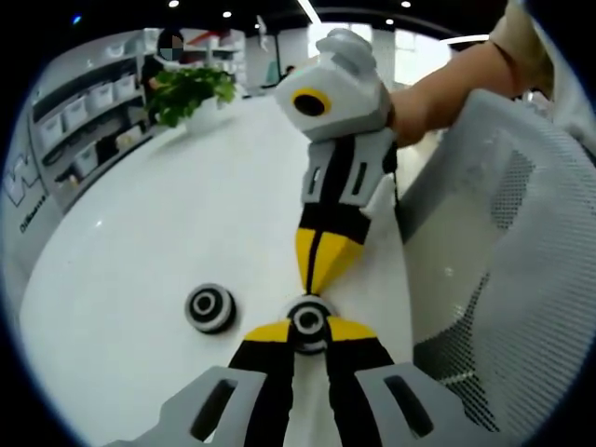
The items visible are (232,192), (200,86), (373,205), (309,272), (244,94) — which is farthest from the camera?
(244,94)

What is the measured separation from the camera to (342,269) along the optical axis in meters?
0.142

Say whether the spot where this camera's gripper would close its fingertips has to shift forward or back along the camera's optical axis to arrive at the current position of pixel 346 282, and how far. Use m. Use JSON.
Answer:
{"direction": "forward", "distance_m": 0.047}

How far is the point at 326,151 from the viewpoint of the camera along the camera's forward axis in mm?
159

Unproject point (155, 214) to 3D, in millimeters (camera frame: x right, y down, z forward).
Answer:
(-246, -23, 258)

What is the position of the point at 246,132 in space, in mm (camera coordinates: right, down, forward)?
(-170, -280, 511)

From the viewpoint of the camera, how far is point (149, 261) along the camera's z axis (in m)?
0.188

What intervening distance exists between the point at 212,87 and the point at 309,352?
0.752 metres

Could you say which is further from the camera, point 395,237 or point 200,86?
point 200,86

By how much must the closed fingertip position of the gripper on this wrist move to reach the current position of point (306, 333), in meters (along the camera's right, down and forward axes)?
(-0.002, 0.009, 0.000)

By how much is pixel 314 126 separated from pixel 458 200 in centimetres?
16.4

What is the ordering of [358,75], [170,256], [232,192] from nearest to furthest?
1. [358,75]
2. [170,256]
3. [232,192]

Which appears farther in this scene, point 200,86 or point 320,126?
point 200,86

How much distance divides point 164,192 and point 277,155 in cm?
23.6

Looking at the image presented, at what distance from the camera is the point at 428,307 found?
155 millimetres

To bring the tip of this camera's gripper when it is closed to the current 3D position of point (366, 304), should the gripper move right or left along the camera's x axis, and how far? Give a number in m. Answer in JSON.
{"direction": "right", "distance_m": 0.046}

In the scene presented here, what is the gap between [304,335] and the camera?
115 millimetres

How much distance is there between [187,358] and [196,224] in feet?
0.542

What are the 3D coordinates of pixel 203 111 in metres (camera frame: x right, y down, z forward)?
(-0.369, -0.428, 0.560)

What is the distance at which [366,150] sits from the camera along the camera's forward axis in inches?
5.10

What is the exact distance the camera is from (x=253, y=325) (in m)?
0.139

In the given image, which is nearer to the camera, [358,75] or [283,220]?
[358,75]

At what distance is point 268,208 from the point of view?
0.242 meters

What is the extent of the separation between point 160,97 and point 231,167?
1.647 feet

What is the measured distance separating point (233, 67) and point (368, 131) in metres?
4.095

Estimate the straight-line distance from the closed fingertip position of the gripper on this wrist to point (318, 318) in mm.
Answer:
10

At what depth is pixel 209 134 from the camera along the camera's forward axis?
0.571m
